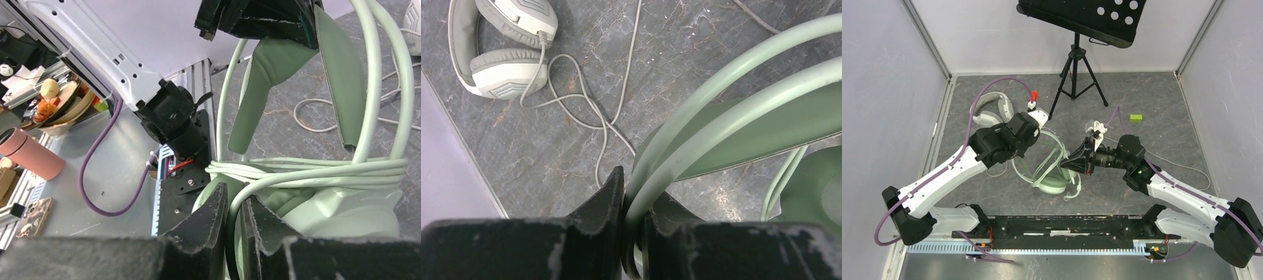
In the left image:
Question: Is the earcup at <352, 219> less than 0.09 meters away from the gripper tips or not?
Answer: Yes.

